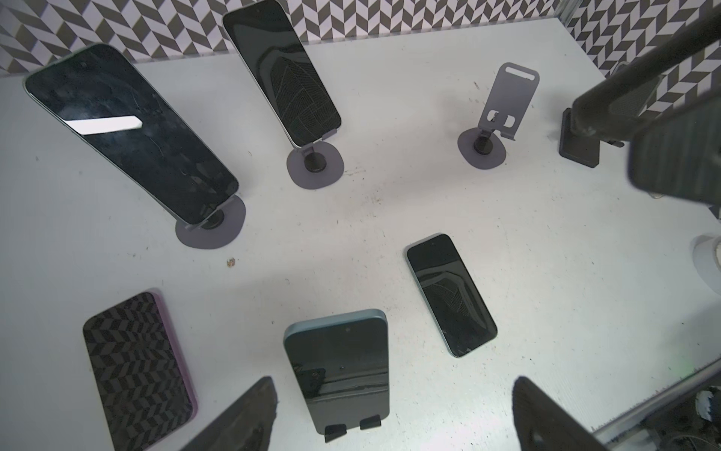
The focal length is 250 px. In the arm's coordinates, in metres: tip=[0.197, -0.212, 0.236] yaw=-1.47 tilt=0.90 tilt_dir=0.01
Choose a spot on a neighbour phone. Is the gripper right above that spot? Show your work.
Neighbour phone: at (91, 88)
Spot straight below the gripper: (369, 381)
Offset right in the picture ≈ -0.240 m
Offset up in the picture ≈ 0.211 m
Picture right, in the arm's axes = (cos(yaw), sin(yaw)) = (cos(-1.47), sin(-1.47)) = (0.101, -0.995)
Picture up, in the arm's axes = (-sin(yaw), cos(yaw)) = (0.995, 0.101)
Move = offset right × picture right + offset up × picture up = -0.240 × (0.101, -0.995) + 0.211 × (0.995, 0.101) = (0.186, 0.260) m
Goal = tip + move = (0.197, -0.212) + (0.186, 0.260) = (0.383, 0.048) m
Distance to move = √(0.186² + 0.260²) = 0.320 m
Lined up (within 0.02 m)? 0.320 ≥ 0.02, so no
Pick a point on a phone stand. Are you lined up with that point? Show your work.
Phone stand: at (481, 147)
Spot straight below the gripper: (369, 381)
Offset right in the picture ≈ 0.190 m
Offset up in the picture ≈ 0.331 m
Picture right, in the arm's axes = (cos(yaw), sin(yaw)) = (cos(-1.47), sin(-1.47)) = (0.101, -0.995)
Picture up, in the arm's axes = (-sin(yaw), cos(yaw)) = (0.995, 0.101)
Move = offset right × picture right + offset up × picture up = 0.190 × (0.101, -0.995) + 0.331 × (0.995, 0.101) = (0.349, -0.156) m
Goal = tip + move = (0.197, -0.212) + (0.349, -0.156) = (0.546, -0.368) m
Distance to move = √(0.349² + (-0.156)²) = 0.382 m
Lined up (within 0.02 m)? 0.382 ≥ 0.02, so no
